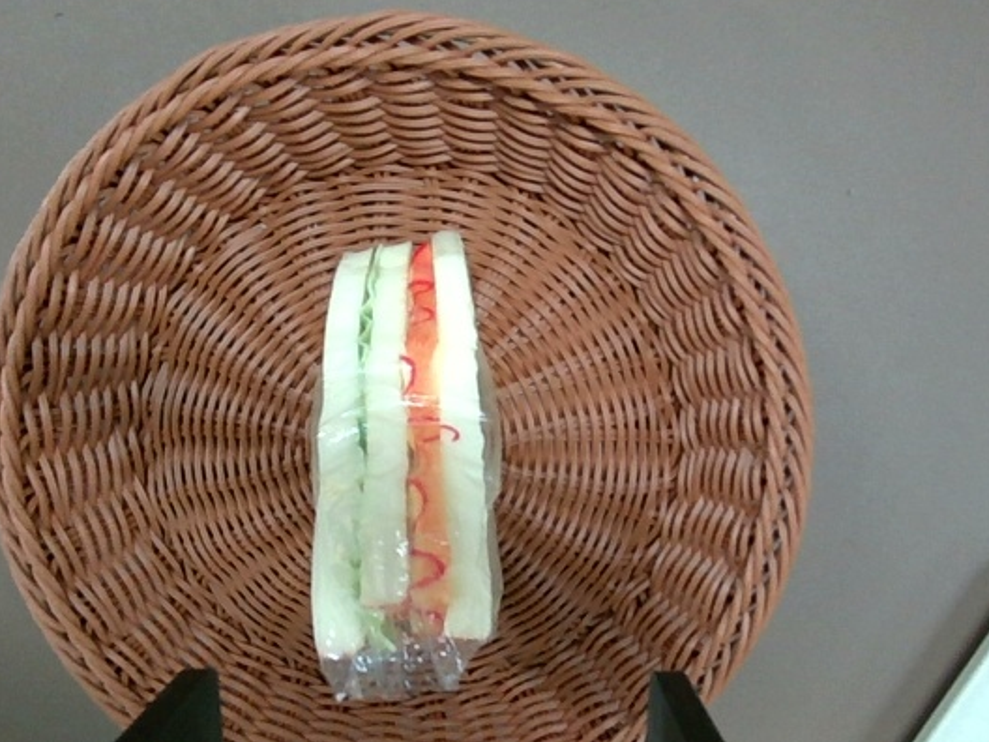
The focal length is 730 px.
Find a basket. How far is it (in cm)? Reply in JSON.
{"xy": [154, 356], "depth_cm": 29.1}
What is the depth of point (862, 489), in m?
0.312
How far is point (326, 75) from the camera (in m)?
0.238
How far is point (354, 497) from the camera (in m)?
0.200
